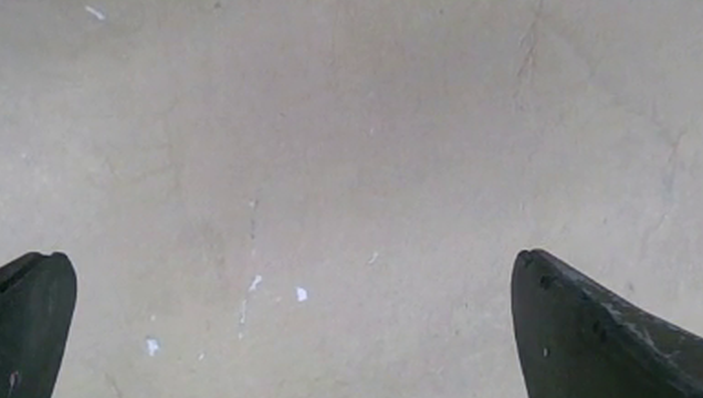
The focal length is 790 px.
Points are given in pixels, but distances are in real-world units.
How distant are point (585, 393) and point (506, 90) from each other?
0.912 ft

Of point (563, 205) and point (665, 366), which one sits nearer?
point (665, 366)

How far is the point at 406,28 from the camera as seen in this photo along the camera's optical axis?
1.186ft

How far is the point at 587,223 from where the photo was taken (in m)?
0.39

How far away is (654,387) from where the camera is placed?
8.8 centimetres

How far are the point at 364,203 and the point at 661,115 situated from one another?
15.4 centimetres

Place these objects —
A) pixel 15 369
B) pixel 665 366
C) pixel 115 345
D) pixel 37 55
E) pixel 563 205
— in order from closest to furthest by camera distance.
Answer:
pixel 665 366 → pixel 15 369 → pixel 37 55 → pixel 115 345 → pixel 563 205

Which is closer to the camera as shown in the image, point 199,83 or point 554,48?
point 199,83

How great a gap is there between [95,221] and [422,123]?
15.5 cm

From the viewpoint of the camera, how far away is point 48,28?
0.33 metres

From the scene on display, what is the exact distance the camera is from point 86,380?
357 mm

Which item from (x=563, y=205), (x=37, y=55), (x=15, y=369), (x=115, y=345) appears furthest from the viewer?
(x=563, y=205)

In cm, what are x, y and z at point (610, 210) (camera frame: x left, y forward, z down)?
(-12.7, 39.0, 0.5)

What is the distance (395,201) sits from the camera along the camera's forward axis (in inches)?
14.60

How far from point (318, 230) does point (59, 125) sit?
12.5cm

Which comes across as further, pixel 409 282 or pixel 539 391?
pixel 409 282

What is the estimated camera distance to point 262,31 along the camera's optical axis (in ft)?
1.15

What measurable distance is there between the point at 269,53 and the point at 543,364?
25.0 cm

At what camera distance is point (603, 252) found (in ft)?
1.29

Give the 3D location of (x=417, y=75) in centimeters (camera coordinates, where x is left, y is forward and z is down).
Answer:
(-3.0, 36.5, -5.8)

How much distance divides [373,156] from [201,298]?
0.335ft

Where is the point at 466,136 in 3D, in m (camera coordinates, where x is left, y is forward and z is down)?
(-0.054, 0.373, -0.030)

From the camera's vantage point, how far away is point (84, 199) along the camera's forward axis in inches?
13.64
